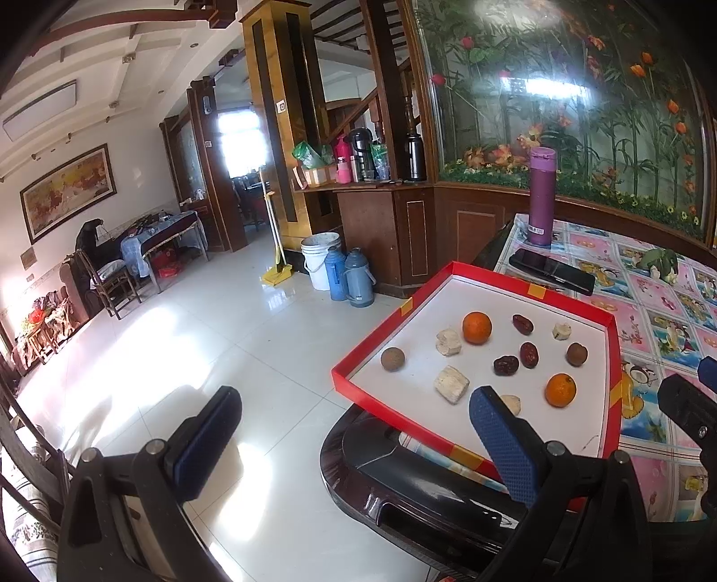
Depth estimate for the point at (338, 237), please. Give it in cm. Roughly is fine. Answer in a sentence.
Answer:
The estimated depth of the point at (338, 237) from the camera is 195 centimeters.
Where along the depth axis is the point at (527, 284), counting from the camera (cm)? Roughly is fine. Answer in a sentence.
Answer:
From the lens, the point at (527, 284) is about 32 centimeters away.
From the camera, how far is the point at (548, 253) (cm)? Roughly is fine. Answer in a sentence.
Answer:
From the lens, the point at (548, 253) is about 48 centimeters away.
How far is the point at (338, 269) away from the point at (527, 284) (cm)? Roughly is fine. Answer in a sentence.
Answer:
The straight-line distance between the point at (338, 269) and the point at (527, 284) is 150 centimeters.
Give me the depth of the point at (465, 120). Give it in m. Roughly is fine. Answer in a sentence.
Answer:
The depth of the point at (465, 120) is 1.17 meters.
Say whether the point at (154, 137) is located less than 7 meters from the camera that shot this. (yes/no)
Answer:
yes
